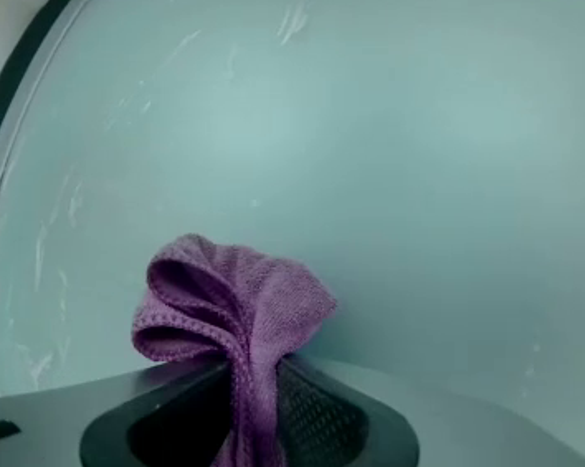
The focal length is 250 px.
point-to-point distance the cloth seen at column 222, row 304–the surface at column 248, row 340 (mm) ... 18
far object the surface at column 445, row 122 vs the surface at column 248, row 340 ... surface at column 445, row 122
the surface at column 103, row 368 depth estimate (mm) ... 157
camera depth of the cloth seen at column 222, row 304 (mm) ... 95
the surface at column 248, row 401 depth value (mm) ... 85
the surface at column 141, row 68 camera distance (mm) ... 216
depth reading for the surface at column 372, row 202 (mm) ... 123
